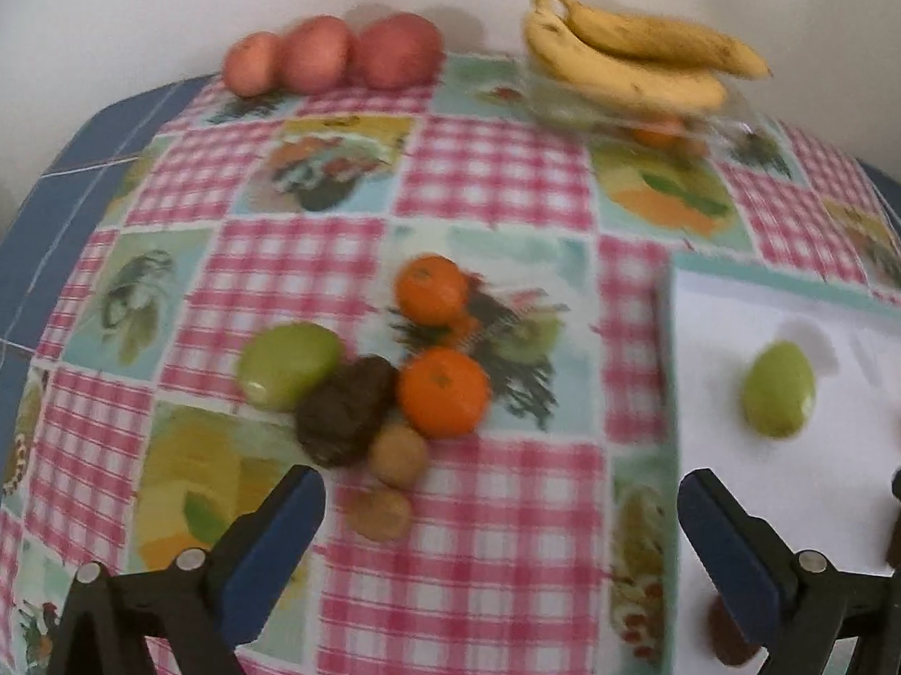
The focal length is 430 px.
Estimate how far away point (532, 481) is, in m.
0.18
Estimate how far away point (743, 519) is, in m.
0.07
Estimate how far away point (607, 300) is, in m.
0.23
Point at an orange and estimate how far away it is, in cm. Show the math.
Position in the image: (444, 402)
Edges: (397, 393), (491, 393)
Span in the image = 491 - 397 = 94 px
Real span ≈ 3.9 cm
Depth = focal length × real span / span in the image = 430 × 3.9 / 94 = 17.8 cm
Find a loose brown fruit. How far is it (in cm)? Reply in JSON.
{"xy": [345, 411], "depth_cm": 16.4}
